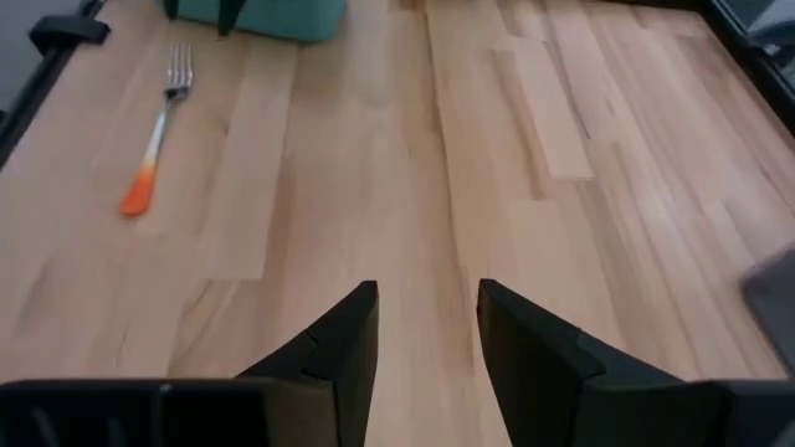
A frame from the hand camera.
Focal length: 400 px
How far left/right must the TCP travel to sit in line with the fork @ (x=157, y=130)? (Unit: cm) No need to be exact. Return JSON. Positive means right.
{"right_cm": -20}
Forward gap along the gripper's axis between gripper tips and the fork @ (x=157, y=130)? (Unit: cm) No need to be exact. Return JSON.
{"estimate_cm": 23}
